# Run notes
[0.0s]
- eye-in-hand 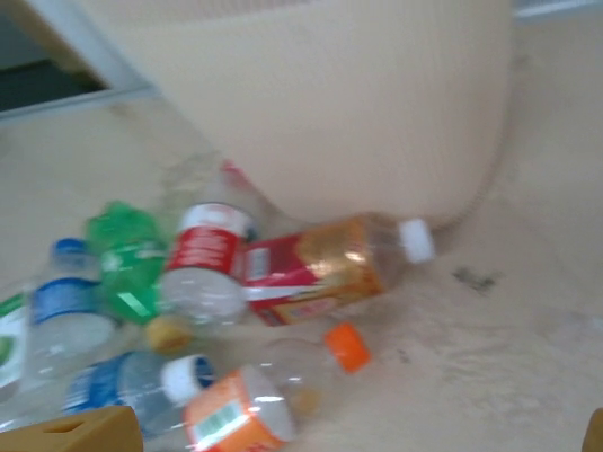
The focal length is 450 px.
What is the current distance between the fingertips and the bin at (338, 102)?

18.2 cm

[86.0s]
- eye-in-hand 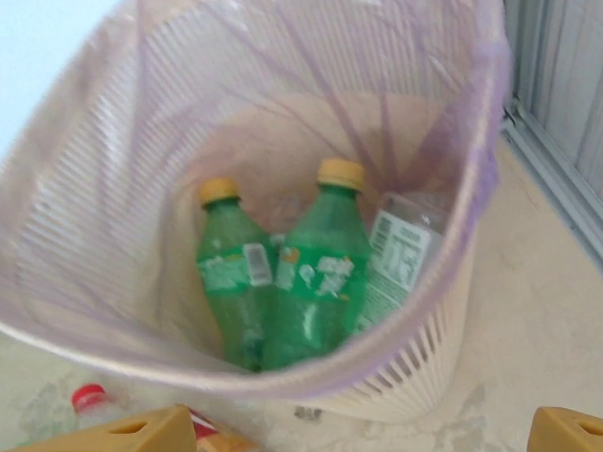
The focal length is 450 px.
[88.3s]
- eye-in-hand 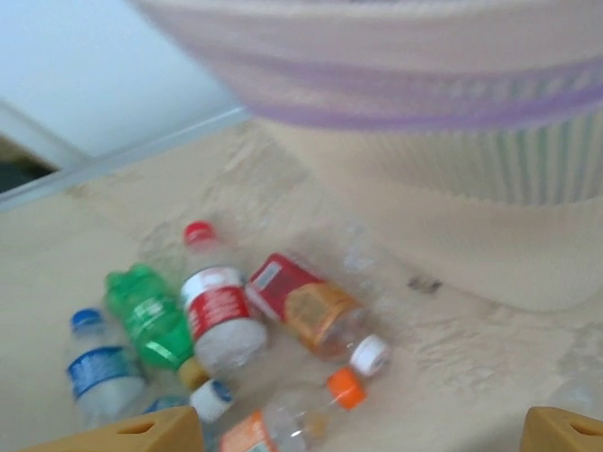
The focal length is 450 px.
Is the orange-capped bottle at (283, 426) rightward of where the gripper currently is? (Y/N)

N

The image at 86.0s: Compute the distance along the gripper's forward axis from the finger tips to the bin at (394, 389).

11.4 cm

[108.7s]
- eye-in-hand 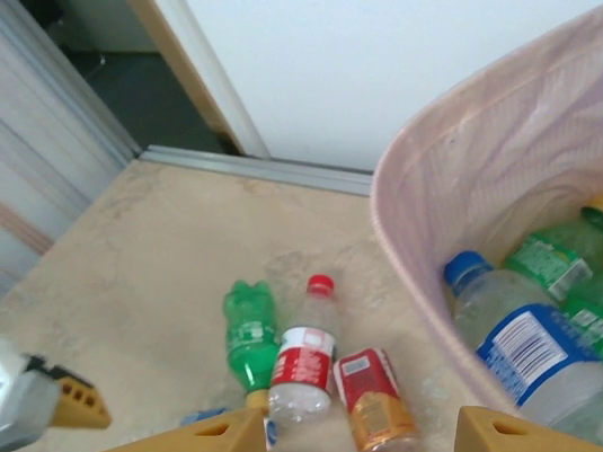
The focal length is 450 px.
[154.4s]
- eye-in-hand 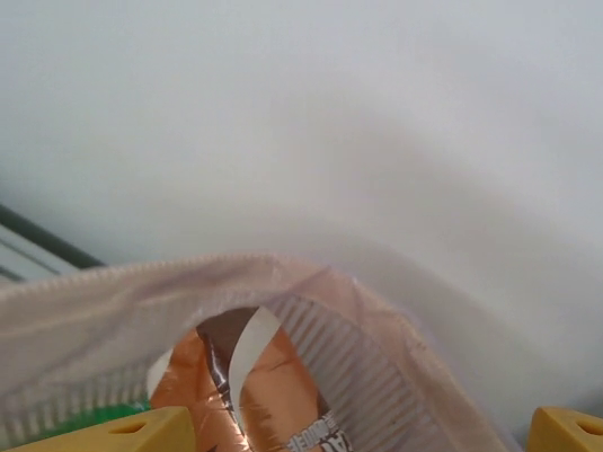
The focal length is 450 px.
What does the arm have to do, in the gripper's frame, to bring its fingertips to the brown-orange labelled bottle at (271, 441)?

3.2 cm left / 5.4 cm down / 4.4 cm forward

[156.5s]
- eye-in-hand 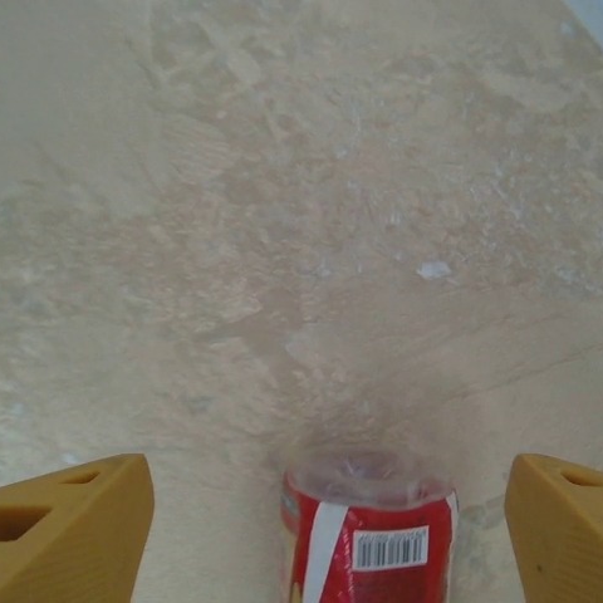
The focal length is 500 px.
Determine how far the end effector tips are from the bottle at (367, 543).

6.9 cm

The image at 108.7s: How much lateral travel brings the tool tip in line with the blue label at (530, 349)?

8.7 cm right

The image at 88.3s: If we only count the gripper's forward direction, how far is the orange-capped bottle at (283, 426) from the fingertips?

17.9 cm

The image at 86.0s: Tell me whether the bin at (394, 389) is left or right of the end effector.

Right

